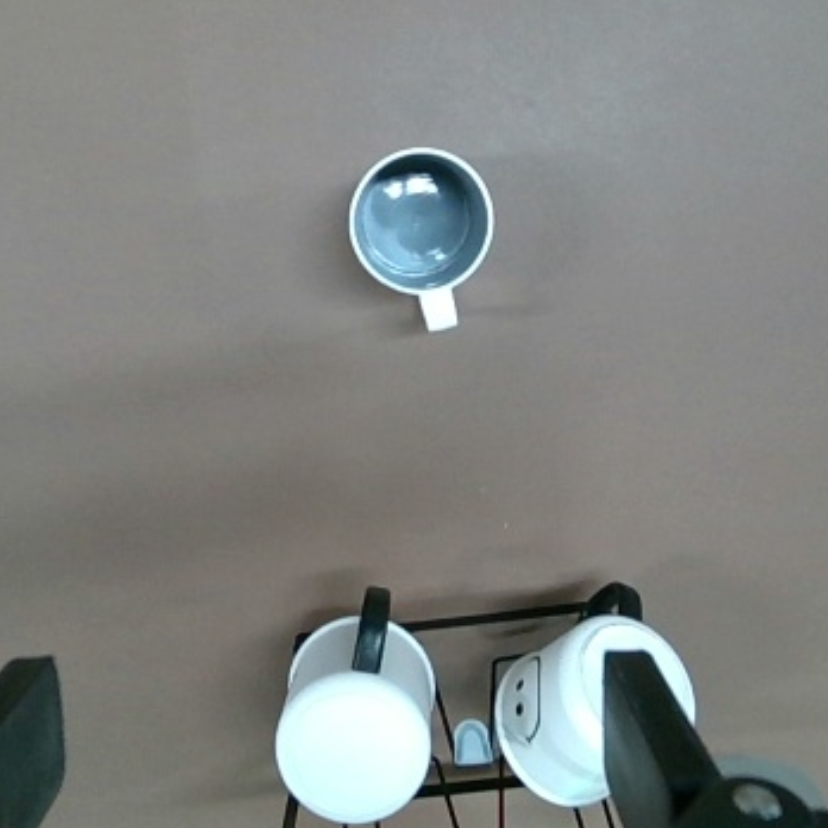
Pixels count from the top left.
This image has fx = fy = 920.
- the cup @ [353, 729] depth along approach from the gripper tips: 32 cm
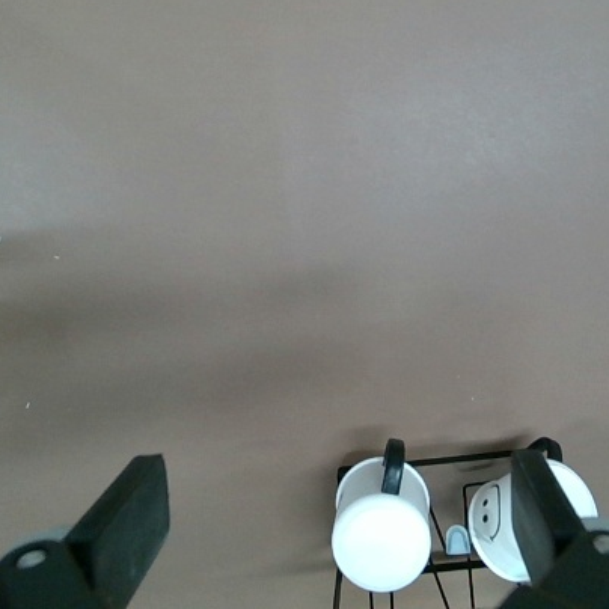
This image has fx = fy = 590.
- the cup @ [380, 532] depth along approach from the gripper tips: 31 cm
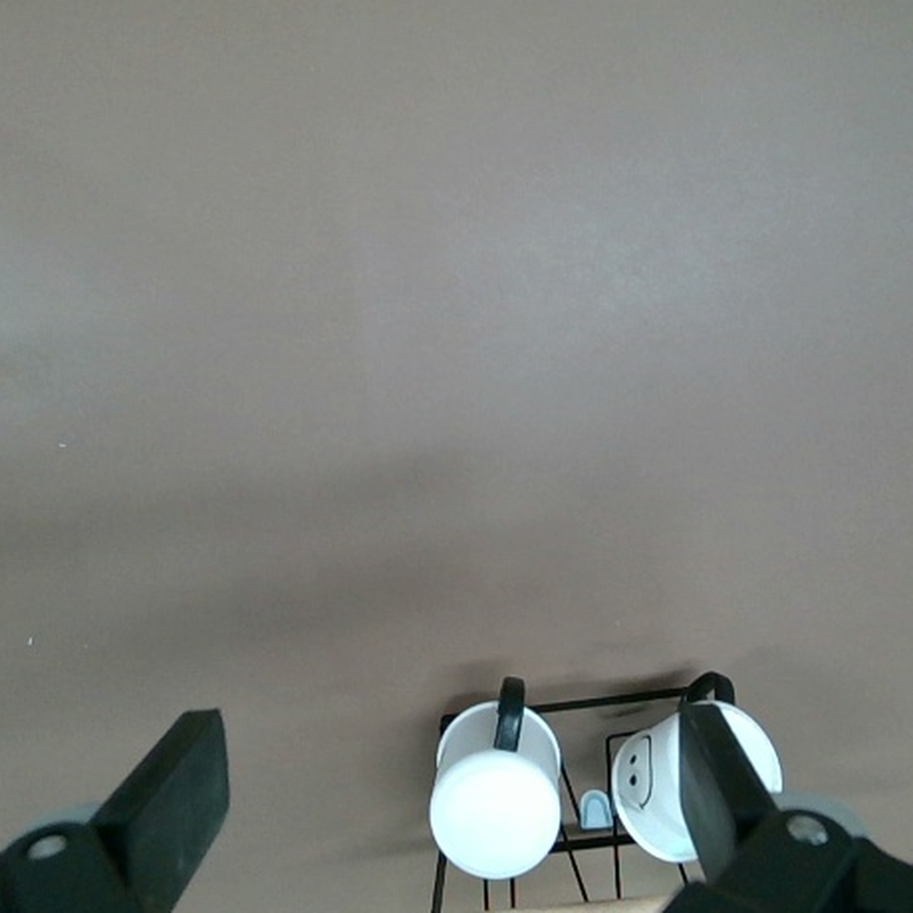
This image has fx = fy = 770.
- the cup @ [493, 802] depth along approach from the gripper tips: 31 cm
